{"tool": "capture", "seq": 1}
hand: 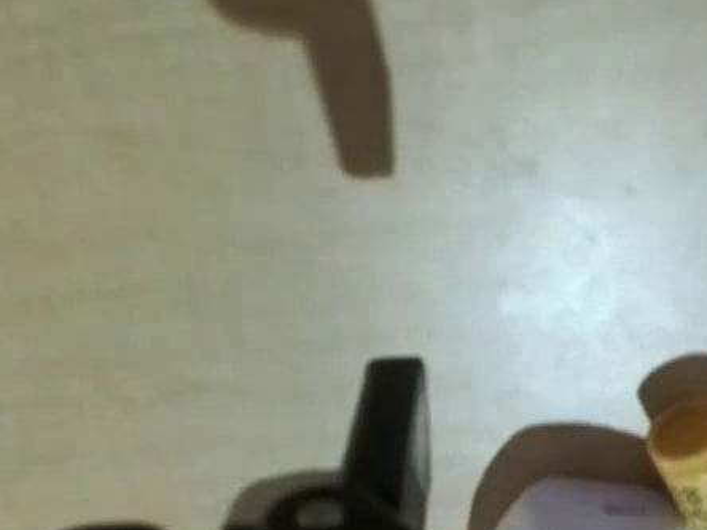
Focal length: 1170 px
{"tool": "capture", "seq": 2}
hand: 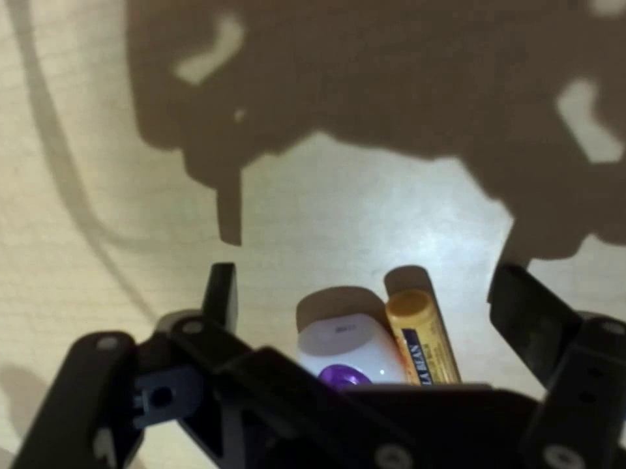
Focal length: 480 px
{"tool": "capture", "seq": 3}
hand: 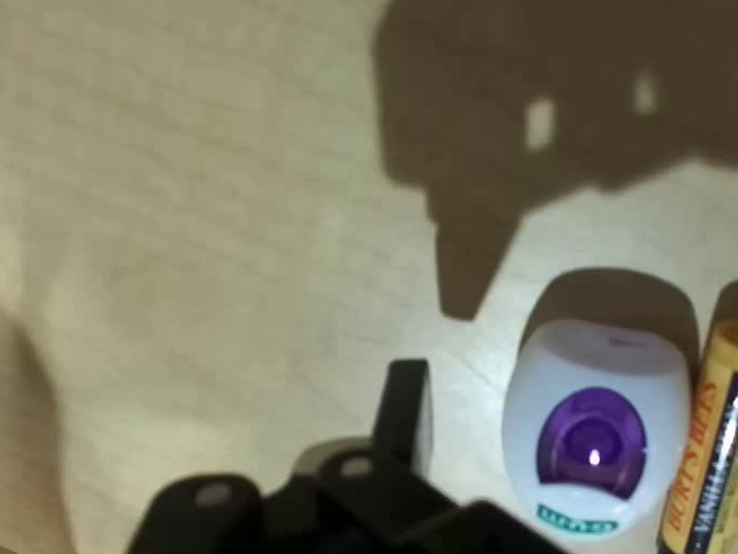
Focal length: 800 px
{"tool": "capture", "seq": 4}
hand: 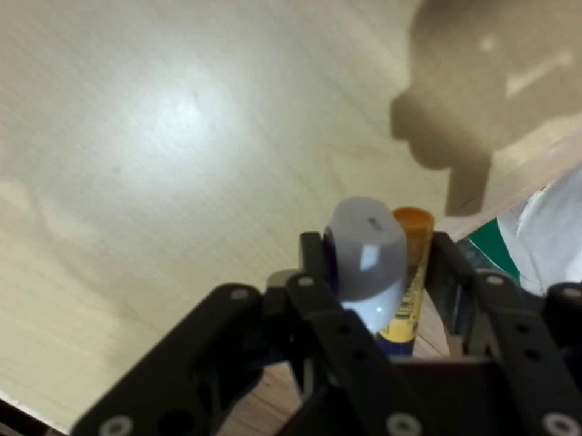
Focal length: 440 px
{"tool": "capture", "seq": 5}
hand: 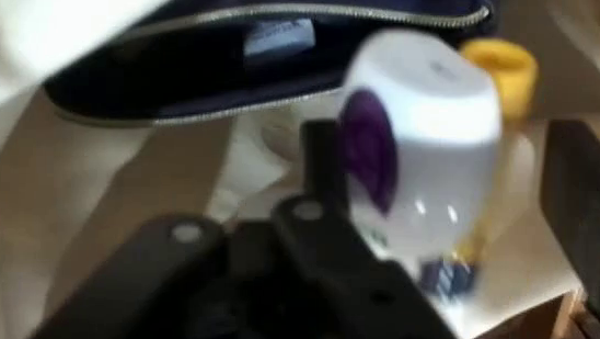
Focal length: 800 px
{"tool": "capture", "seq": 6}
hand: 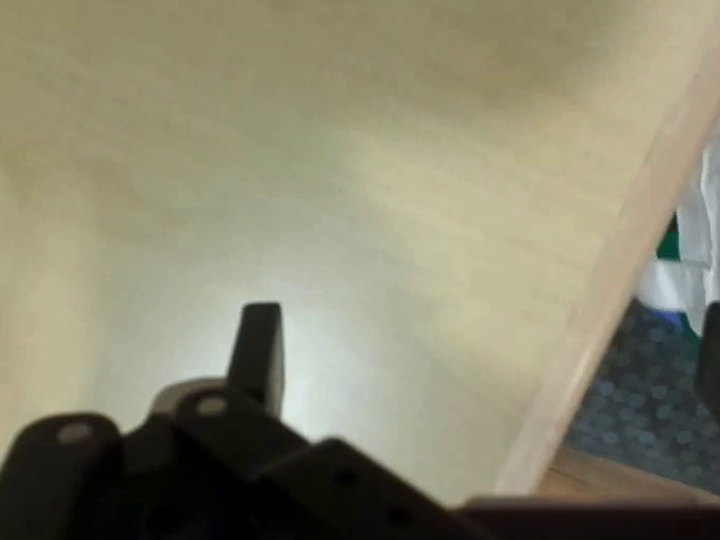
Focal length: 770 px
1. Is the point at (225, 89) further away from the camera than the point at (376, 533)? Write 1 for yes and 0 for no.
1
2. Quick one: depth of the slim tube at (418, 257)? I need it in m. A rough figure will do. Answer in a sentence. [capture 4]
The distance between the lens and the slim tube at (418, 257) is 0.16 m.
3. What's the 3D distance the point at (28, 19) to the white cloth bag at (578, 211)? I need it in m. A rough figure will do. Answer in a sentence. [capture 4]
The estimated distance from the white cloth bag at (578, 211) to the point at (28, 19) is 0.34 m.
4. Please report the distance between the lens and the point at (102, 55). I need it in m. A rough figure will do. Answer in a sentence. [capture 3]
In camera coordinates, the point at (102, 55) has a depth of 0.18 m.
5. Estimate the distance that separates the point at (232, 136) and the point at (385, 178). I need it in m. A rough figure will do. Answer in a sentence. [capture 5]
The vector from the point at (232, 136) to the point at (385, 178) has a length of 0.23 m.
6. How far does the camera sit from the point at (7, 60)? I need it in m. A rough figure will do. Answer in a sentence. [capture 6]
In camera coordinates, the point at (7, 60) has a depth of 0.34 m.
